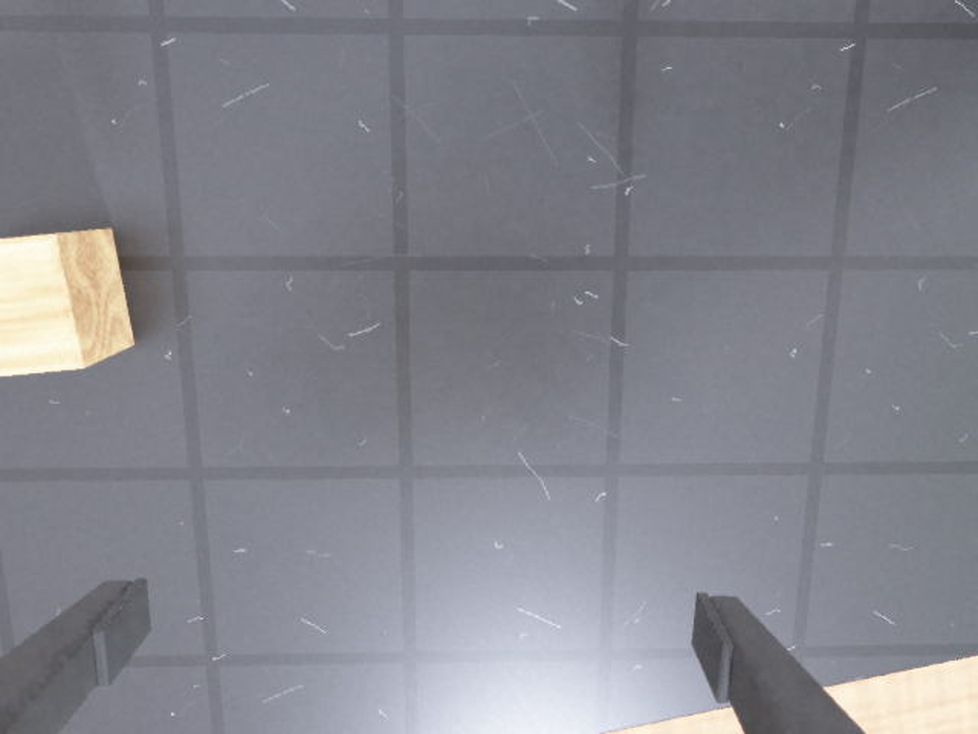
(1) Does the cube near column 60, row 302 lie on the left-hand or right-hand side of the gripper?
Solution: Left
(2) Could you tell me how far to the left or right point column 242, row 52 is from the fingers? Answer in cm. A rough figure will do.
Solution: 4 centimeters to the left
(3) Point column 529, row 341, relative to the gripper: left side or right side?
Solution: Right
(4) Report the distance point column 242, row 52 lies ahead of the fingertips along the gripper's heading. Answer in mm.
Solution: About 63 millimeters
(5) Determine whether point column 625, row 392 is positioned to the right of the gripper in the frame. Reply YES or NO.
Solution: YES
